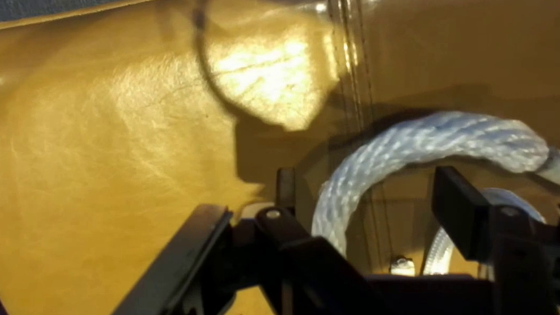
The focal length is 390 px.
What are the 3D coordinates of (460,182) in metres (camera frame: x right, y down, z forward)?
(0.064, 0.009, 0.135)

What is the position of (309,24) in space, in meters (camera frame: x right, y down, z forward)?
(0.012, -0.054, 0.156)

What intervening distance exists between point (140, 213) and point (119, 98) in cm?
5.8

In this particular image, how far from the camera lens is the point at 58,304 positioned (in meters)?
0.230

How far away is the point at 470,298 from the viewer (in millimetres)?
83

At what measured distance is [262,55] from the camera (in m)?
0.164

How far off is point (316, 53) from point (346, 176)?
5.2cm

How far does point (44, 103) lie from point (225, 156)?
90 millimetres

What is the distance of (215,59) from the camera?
0.553ft

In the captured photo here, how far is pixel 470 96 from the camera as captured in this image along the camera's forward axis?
5.96 inches

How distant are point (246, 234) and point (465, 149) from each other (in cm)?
9.2

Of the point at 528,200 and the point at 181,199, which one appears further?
the point at 181,199

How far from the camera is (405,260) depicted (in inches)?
7.12

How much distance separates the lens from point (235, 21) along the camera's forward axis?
163 millimetres

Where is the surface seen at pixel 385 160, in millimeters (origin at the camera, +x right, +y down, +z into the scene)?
(42, 1, 153)

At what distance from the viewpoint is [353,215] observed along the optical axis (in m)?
0.179

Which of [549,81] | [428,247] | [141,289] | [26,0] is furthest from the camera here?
[26,0]

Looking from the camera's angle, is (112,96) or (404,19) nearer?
(404,19)

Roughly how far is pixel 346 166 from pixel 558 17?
0.309 ft

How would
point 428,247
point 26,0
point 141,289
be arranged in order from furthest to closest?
point 26,0, point 428,247, point 141,289

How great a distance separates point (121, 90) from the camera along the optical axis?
0.181 meters

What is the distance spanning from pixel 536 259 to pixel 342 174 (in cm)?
8.2

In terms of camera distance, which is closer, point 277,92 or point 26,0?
point 277,92
